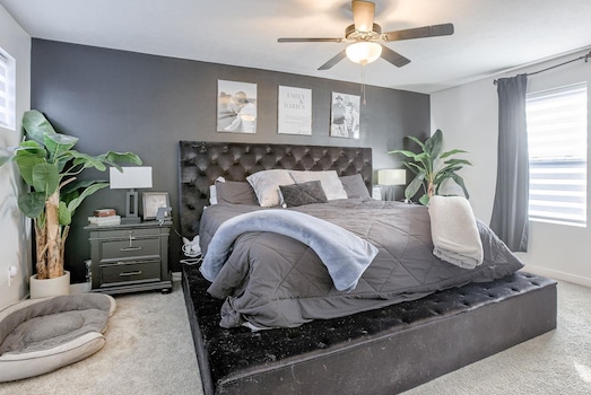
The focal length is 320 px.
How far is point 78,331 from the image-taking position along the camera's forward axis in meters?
2.24

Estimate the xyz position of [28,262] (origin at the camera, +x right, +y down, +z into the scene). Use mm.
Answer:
(-2402, 582, 3164)

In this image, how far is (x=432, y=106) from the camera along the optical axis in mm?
5006

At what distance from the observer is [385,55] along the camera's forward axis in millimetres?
2532

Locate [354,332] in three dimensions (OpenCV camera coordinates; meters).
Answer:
(0.28, 0.64, 1.54)

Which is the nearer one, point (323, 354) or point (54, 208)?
point (323, 354)

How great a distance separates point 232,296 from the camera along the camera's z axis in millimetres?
1785

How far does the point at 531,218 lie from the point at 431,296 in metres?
2.67

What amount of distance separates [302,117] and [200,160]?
1.41 m

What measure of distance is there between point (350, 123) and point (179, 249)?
273 centimetres

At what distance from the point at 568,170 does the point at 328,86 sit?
2985mm

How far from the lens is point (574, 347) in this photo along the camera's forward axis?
197cm

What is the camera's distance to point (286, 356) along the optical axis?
1.37 m

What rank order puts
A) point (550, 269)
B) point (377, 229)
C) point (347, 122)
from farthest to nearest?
point (347, 122) → point (550, 269) → point (377, 229)

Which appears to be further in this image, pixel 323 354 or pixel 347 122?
pixel 347 122

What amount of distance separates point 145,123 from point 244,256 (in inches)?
99.9

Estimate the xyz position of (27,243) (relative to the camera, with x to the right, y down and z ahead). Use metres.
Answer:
(-2.41, 0.41, 3.16)

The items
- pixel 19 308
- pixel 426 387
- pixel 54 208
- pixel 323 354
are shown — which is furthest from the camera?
pixel 54 208

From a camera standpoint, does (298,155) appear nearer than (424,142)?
Yes

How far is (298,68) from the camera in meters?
3.91

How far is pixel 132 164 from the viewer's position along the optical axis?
3490 millimetres

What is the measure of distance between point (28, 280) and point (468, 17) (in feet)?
14.6

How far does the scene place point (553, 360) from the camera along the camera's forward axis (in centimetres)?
184
